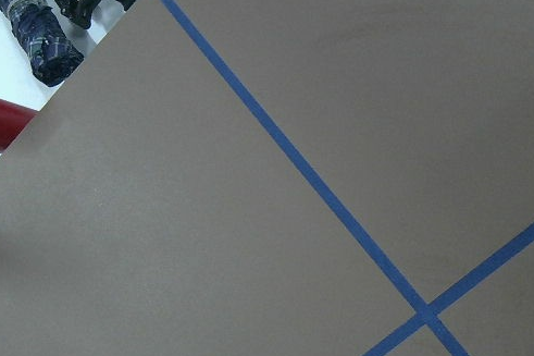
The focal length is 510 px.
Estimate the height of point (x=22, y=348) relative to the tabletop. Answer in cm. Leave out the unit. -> 0.0
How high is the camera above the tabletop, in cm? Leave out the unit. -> 40.8
